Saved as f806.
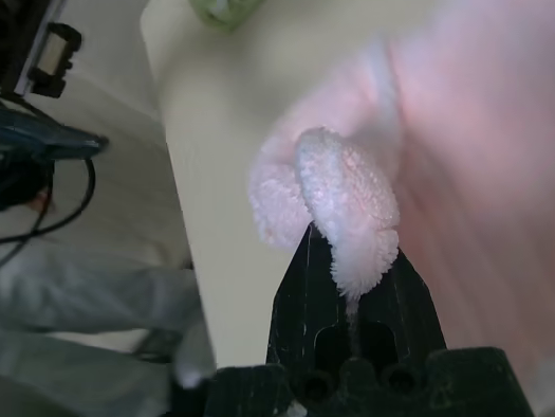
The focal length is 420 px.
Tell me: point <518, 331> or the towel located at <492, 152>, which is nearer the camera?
Point <518, 331>

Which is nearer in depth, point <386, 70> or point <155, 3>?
Point <386, 70>

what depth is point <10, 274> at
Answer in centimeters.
69 cm

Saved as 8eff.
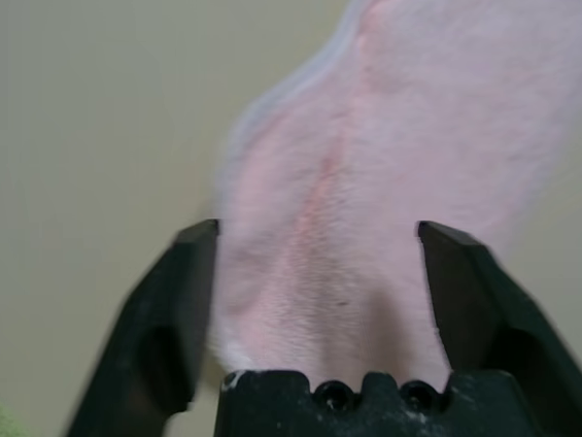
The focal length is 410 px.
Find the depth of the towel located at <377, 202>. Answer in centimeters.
18 cm

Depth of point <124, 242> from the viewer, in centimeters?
21 cm

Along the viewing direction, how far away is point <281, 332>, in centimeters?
17 cm

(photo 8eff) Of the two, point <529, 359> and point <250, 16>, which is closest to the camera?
Point <529, 359>

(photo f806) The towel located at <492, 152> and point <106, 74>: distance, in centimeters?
87 cm

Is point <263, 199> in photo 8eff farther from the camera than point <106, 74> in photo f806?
Nope

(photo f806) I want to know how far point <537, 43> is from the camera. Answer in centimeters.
17 cm

